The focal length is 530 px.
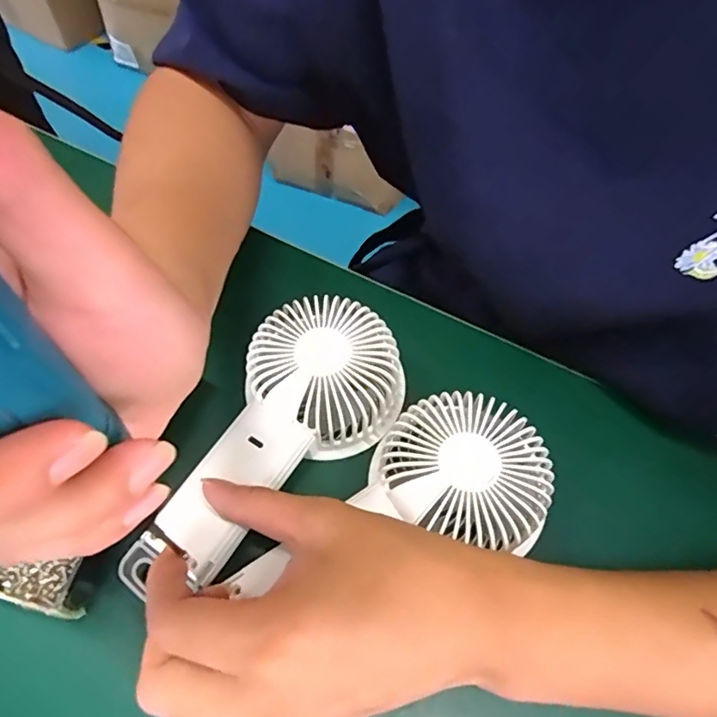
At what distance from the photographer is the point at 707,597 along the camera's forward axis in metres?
0.20

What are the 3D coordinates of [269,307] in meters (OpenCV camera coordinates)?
(-0.060, -0.033, 0.350)

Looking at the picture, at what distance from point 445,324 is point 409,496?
137 millimetres

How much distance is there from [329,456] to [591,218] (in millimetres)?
172

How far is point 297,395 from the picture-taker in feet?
0.87

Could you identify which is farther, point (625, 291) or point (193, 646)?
point (625, 291)

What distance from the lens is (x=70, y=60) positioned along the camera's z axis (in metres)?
1.68

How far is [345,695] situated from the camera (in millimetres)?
172

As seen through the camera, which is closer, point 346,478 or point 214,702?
point 214,702

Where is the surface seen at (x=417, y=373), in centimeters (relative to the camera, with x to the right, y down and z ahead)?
(3.6, 1.0, 33.1)

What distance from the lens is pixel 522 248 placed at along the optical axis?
0.28m

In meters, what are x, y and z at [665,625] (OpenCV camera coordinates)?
(0.109, 0.095, 0.187)

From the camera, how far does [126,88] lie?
186.8 centimetres

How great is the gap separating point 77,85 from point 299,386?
1.92 meters

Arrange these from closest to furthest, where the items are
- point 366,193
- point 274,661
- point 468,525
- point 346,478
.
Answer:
point 274,661, point 468,525, point 346,478, point 366,193

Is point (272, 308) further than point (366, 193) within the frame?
No

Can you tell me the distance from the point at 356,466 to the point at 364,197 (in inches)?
48.85

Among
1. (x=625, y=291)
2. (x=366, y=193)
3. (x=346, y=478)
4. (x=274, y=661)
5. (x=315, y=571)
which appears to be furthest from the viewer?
(x=366, y=193)

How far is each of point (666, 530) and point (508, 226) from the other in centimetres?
17.3

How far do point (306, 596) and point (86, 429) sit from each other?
0.312ft

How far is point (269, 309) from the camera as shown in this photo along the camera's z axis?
35.0 centimetres

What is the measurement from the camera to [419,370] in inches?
13.09

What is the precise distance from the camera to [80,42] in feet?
5.56
